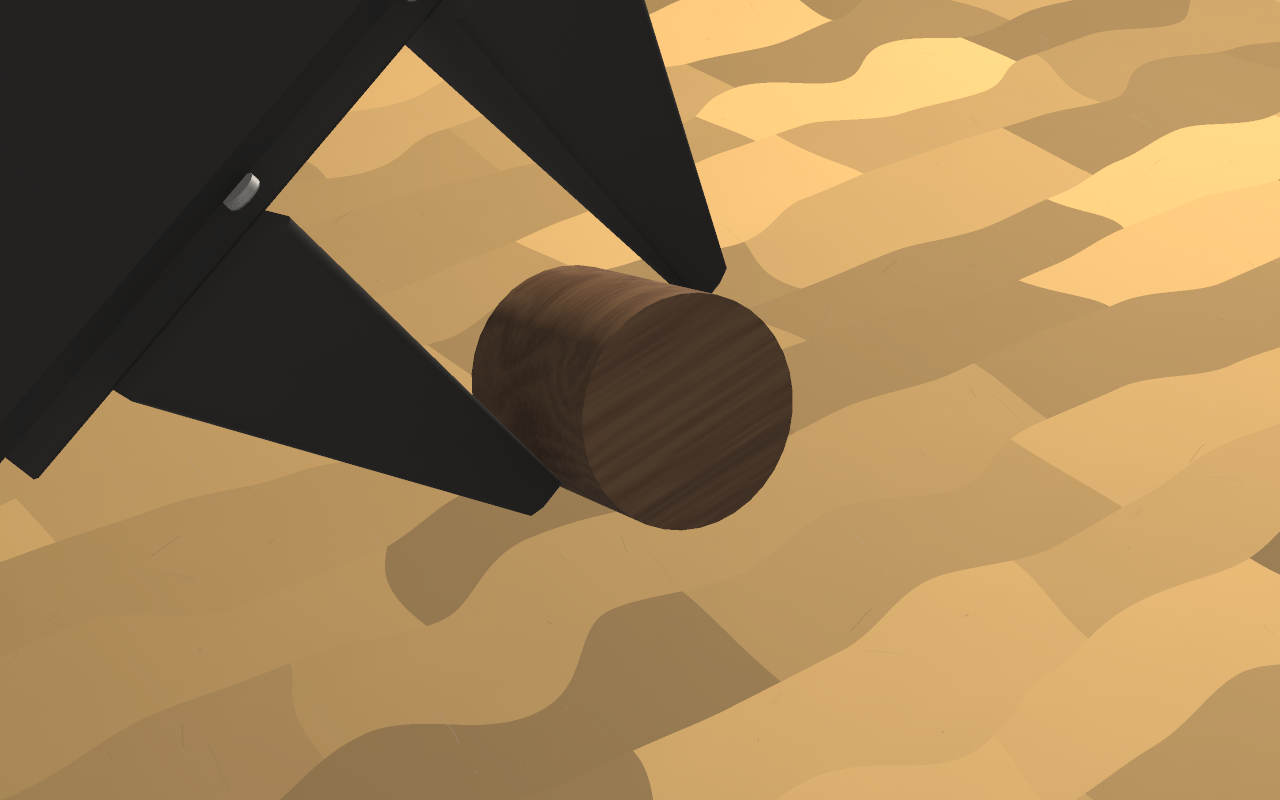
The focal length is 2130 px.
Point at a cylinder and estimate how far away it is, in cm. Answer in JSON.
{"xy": [638, 392], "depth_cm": 27.5}
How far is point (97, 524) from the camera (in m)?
0.86
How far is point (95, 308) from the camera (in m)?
0.25
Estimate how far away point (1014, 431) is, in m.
0.93
